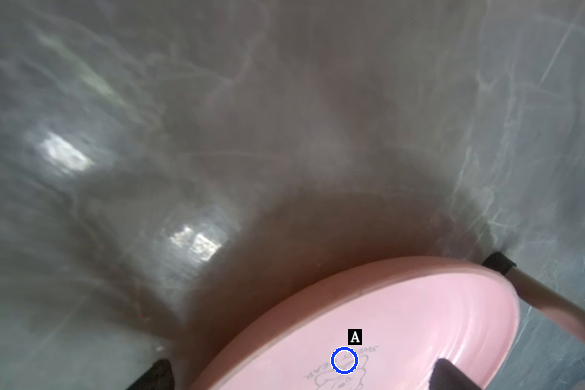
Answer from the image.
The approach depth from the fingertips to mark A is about 35 mm.
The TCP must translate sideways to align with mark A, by 23 mm right.
